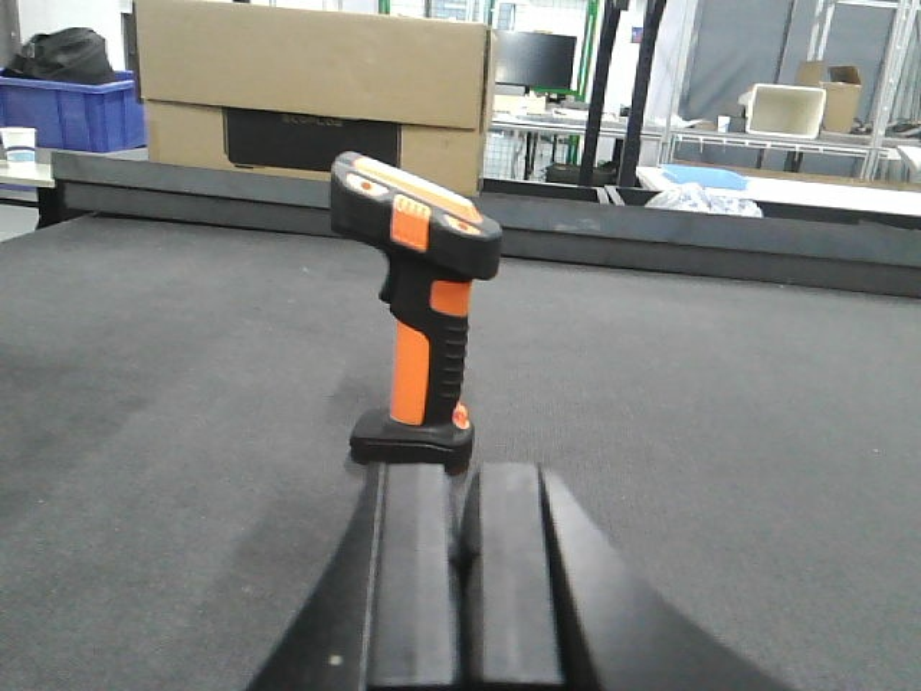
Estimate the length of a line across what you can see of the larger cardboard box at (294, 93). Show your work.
Physical size: about 47.5 cm
Opposite edges: (140, 80), (490, 110)
Apparent size = sqrt((490 - 140)^2 + (110 - 80)^2) = 351 px
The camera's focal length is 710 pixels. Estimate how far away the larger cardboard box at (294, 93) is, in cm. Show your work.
Distance = focal length * physical size / apparent size = 710 * 47.5 / 351 = 96.1 cm
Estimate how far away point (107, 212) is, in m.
1.03
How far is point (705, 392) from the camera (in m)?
0.59
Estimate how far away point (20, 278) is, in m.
0.74
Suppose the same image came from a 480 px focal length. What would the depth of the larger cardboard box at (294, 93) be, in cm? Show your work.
Distance = focal length * physical size / apparent size = 480 * 47.5 / 351 = 65.0 cm
